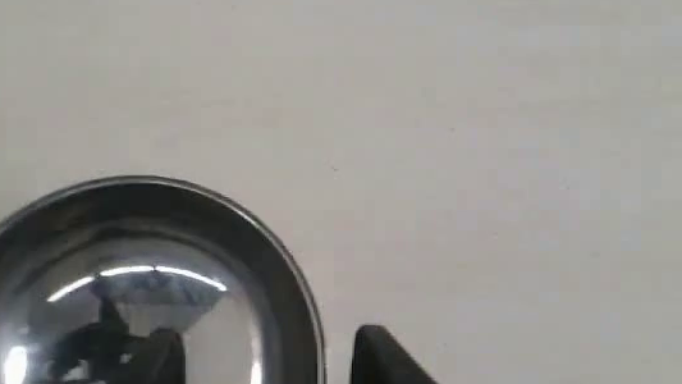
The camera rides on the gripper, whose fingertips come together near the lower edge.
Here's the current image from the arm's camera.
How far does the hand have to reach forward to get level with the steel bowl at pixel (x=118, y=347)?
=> approx. 12.7 cm
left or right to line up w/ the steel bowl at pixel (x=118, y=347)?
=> left
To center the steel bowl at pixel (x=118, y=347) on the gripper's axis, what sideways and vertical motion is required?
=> left 6.2 cm, down 7.7 cm
